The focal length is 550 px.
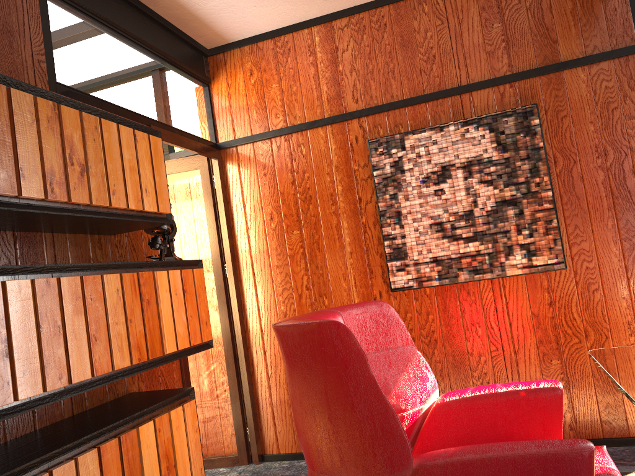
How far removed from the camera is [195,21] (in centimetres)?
310

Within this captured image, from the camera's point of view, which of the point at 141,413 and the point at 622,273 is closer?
the point at 141,413

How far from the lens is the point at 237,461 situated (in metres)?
3.30

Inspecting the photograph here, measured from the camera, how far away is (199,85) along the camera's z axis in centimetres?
339

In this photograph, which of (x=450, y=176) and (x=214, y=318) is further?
(x=214, y=318)

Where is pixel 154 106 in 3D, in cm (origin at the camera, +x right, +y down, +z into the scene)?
(-85, -69, 286)

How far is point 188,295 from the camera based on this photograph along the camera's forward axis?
224 cm

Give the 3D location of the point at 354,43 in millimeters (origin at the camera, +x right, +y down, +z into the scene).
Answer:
(216, -1140, 3213)

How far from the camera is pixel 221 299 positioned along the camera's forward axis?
3364 millimetres

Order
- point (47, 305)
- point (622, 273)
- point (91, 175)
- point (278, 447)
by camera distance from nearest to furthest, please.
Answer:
point (47, 305)
point (91, 175)
point (622, 273)
point (278, 447)

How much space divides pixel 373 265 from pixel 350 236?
0.22 metres

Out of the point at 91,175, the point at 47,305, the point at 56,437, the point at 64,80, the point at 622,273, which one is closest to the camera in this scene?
the point at 47,305

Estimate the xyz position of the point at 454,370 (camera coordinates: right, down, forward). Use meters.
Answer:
(0.75, 0.73, 3.00)

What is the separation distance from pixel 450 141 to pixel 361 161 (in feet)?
1.70

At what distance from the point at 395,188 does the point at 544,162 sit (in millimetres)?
778

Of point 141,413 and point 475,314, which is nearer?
point 141,413

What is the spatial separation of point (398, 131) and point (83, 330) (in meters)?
2.07

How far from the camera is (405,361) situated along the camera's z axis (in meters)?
1.69

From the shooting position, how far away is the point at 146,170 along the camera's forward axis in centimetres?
211

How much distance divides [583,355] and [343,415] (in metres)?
2.05

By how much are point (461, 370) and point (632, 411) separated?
84cm

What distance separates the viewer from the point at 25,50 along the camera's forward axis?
2.05 meters

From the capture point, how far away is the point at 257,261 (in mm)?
3370
